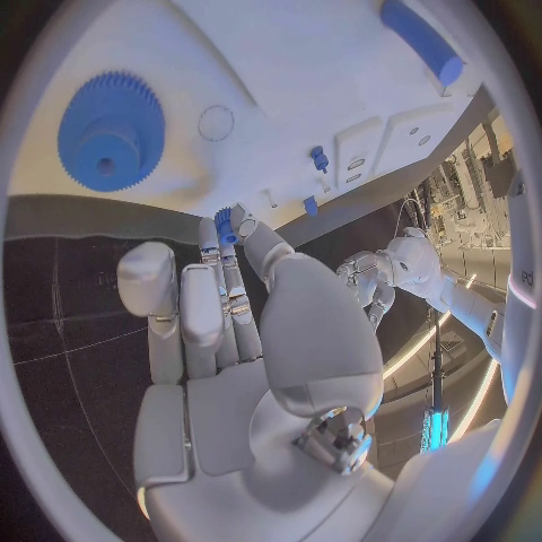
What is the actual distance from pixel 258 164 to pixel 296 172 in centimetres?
5.6

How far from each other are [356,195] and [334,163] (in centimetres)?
18.9

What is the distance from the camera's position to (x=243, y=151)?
0.109m

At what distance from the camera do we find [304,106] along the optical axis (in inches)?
3.20

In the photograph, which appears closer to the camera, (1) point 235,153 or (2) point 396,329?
(1) point 235,153

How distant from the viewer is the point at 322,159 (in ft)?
0.428

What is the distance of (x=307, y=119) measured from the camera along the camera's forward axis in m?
0.094

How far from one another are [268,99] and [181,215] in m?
0.133

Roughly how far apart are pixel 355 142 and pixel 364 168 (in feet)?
0.239

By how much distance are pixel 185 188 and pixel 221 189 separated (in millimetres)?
38

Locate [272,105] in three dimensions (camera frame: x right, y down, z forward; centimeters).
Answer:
(0.4, -7.8, 6.9)

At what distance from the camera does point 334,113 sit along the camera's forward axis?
91 millimetres

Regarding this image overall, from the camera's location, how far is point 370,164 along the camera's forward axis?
0.559 feet

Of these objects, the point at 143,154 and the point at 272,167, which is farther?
the point at 272,167

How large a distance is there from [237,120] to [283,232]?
12.79 inches

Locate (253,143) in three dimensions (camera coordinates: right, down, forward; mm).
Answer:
(-10, -81, 105)

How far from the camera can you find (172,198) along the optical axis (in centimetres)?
12.1

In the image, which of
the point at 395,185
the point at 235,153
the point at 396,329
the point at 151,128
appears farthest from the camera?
the point at 396,329

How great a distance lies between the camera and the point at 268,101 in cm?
6.6

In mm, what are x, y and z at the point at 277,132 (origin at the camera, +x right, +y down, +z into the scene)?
(8, -87, 101)

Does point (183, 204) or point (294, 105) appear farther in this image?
point (183, 204)

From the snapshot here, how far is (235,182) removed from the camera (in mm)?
143

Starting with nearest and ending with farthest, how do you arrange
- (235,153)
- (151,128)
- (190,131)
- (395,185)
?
1. (151,128)
2. (190,131)
3. (235,153)
4. (395,185)
